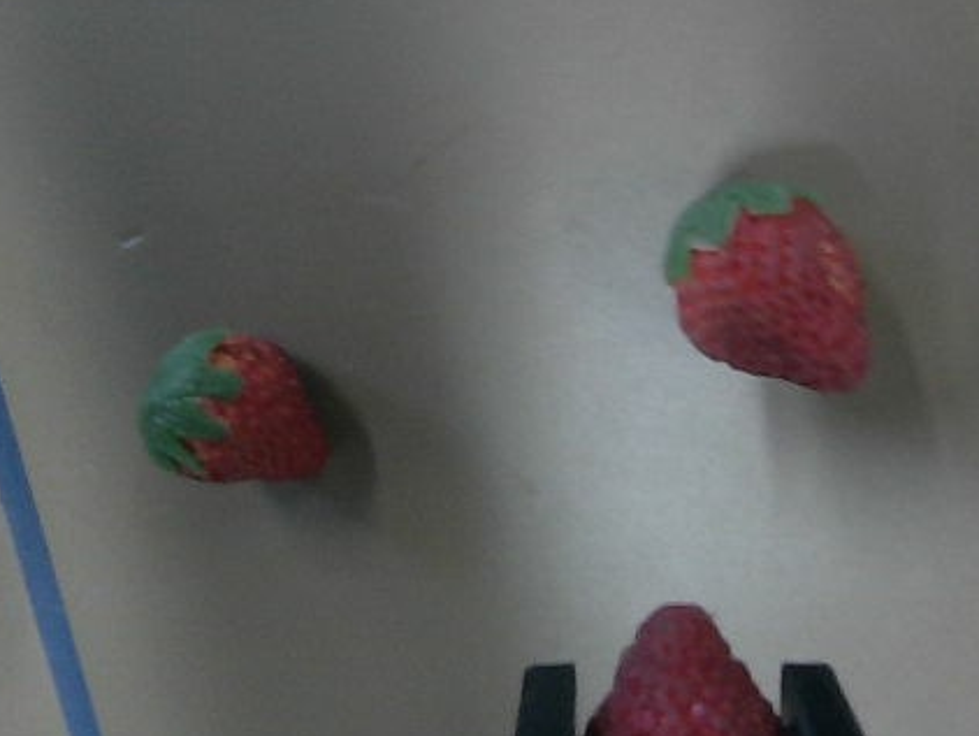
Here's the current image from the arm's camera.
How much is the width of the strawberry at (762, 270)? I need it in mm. 31 millimetres
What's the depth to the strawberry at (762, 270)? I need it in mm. 170 millimetres
